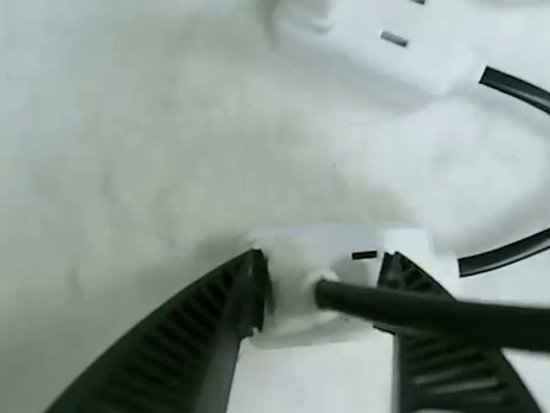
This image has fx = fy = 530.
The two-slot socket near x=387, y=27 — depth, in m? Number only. 0.135
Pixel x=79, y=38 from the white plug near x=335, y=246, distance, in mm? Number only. 94
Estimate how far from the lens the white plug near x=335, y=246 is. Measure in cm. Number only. 13.3
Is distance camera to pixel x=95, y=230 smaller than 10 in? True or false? true
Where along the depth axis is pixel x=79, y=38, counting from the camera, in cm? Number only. 15.6
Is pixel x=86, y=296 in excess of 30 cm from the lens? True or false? false
